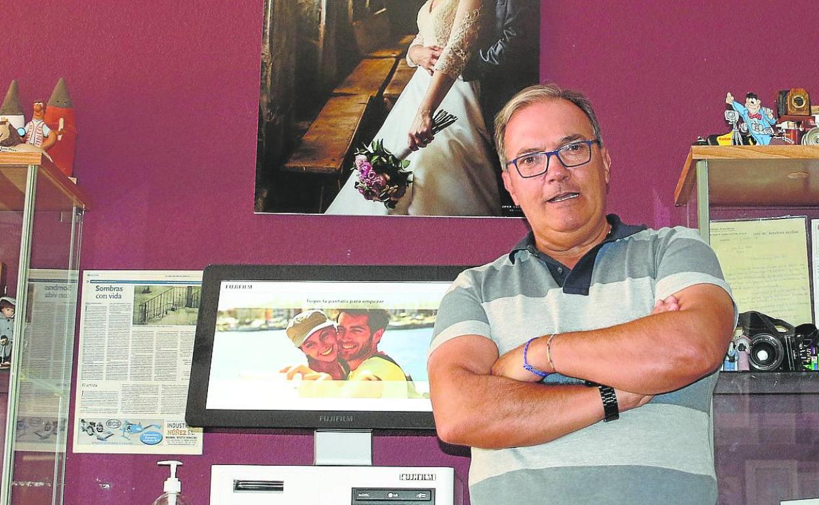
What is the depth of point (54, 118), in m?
2.389
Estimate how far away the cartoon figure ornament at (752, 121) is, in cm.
218.8
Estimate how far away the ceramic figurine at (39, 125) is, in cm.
230.3
